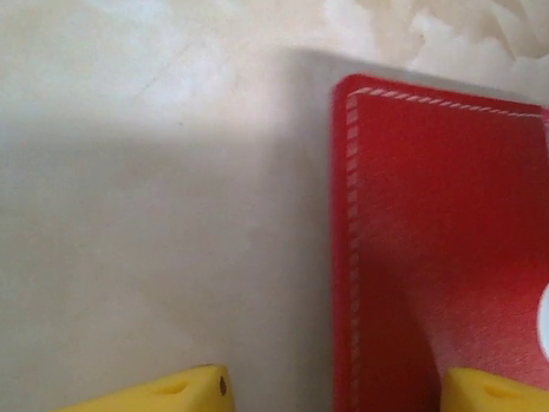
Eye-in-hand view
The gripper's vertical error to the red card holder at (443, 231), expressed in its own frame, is 2.5 centimeters up.
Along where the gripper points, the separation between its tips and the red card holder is 2.1 centimeters.
